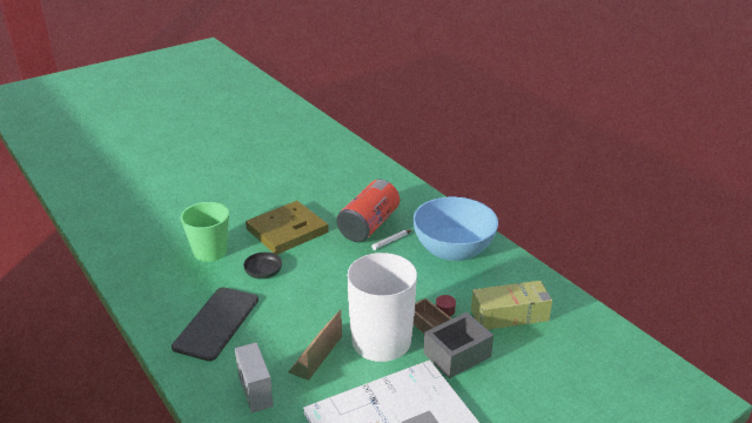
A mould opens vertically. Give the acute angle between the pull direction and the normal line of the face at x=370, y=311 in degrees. 89
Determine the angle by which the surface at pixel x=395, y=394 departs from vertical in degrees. 90
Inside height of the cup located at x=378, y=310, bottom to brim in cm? 11.6
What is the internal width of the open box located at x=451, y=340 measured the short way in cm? 4.4
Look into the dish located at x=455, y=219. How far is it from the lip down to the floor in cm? 4.9
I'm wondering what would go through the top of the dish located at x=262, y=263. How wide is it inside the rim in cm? 6.1
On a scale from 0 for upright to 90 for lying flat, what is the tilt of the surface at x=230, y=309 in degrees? 90
